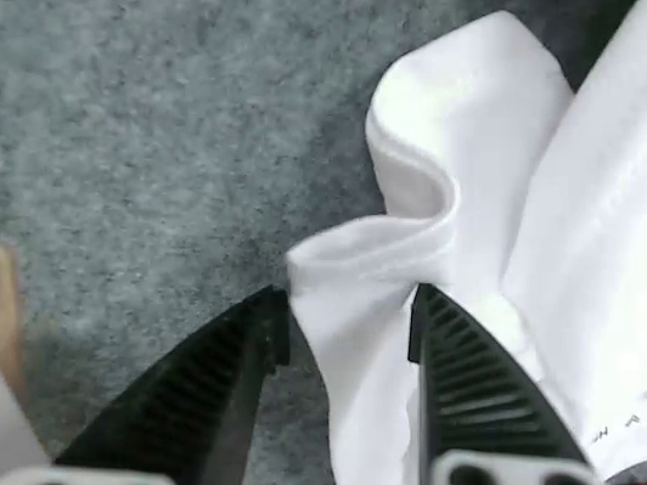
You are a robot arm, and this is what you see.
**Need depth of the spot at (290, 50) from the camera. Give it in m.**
0.114 m

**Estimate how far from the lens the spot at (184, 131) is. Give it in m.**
0.117 m

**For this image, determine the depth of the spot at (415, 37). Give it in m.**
0.119 m

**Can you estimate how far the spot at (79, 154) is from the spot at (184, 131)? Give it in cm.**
2.2 cm

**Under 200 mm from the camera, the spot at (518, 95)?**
Yes

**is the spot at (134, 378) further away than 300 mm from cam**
No

